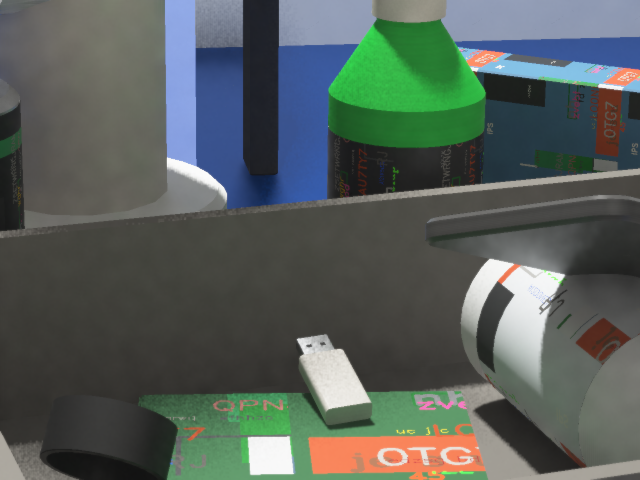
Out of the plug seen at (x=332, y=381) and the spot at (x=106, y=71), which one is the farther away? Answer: the spot at (x=106, y=71)
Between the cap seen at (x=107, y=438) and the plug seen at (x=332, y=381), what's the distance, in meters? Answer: approx. 0.119 metres
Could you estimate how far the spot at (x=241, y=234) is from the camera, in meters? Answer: approx. 0.815 metres
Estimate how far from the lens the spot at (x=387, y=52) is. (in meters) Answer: approx. 0.855 metres
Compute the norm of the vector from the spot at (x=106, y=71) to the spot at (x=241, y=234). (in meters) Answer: approx. 0.139 metres
